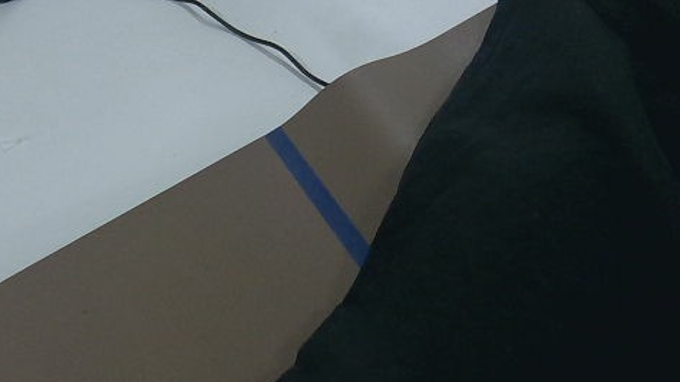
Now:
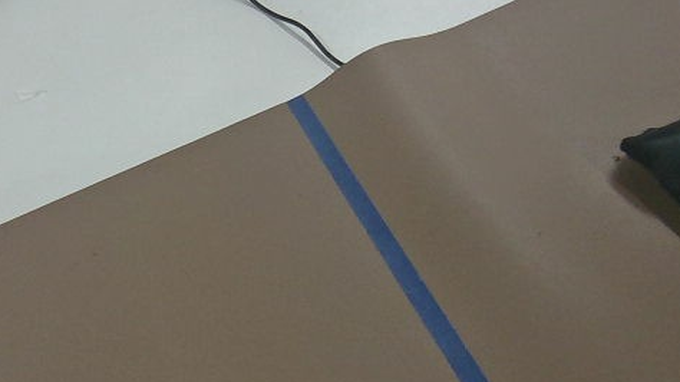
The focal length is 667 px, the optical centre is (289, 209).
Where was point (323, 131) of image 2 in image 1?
[305, 163]
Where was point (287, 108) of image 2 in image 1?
[267, 142]
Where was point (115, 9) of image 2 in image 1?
[90, 46]
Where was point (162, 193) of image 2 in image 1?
[148, 242]
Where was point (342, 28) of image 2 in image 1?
[319, 44]
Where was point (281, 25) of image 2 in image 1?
[259, 47]
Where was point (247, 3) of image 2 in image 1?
[222, 29]
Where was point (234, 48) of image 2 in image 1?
[212, 75]
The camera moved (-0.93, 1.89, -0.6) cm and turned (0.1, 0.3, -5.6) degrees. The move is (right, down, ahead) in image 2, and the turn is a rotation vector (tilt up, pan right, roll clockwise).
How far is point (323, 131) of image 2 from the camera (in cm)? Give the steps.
Same point in image 1: (305, 163)
Lens distortion: small
Without the rotation = (305, 163) rotated by (-0.1, -0.3, 5.6) degrees = (306, 166)
Parallax in y = 166 - 131 = 35 px
Pixels from centre = 166 - 209 = -43 px
Depth = (focal length * move down - pixels from centre * move ahead) / parallax = (667 * 1.89 - (-43) * (-0.6)) / 35 = (1260.63 - 25.8) / 35 = 1234.83 / 35 = 35.3 cm
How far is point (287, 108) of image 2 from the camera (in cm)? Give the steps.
Same point in image 1: (267, 142)
Lens distortion: small
Without the rotation = (267, 142) rotated by (-0.1, -0.3, 5.6) degrees = (270, 141)
Parallax in y = 141 - 108 = 33 px
Pixels from centre = 141 - 209 = -68 px
Depth = (focal length * move down - pixels from centre * move ahead) / parallax = (667 * 1.89 - (-68) * (-0.6)) / 33 = (1260.63 - 40.8) / 33 = 1219.83 / 33 = 37.0 cm
